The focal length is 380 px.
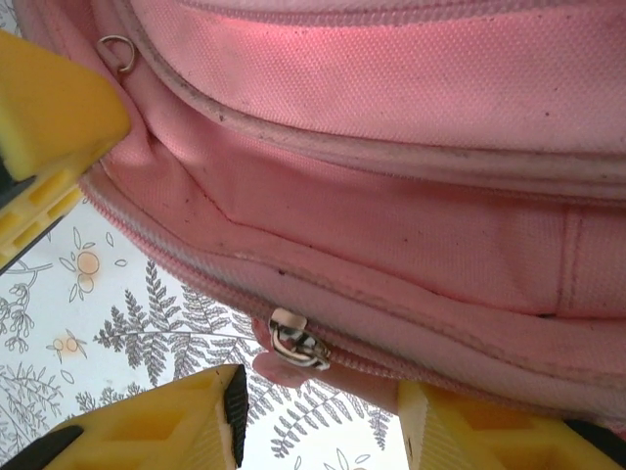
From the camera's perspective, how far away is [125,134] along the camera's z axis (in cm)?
9.8

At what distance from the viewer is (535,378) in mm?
64

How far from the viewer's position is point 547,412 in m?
0.064

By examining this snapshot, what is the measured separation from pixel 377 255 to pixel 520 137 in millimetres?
36

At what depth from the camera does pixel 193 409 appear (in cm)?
6.9

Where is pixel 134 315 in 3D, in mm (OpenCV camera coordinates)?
(-84, 37, 175)

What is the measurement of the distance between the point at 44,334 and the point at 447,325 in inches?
8.11

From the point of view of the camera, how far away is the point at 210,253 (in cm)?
8.4

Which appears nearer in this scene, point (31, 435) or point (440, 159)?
point (440, 159)

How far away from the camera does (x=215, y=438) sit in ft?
0.226

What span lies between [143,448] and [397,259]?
0.189 feet

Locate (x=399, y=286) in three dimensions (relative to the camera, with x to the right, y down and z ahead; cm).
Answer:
(1.7, 1.0, 7.7)

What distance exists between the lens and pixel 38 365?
0.195 m

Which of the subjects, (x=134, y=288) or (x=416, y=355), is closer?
(x=416, y=355)

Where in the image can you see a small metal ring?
[117,50]

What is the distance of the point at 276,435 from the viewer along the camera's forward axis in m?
0.160

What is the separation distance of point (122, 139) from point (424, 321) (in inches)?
3.41

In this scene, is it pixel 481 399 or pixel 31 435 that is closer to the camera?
pixel 481 399
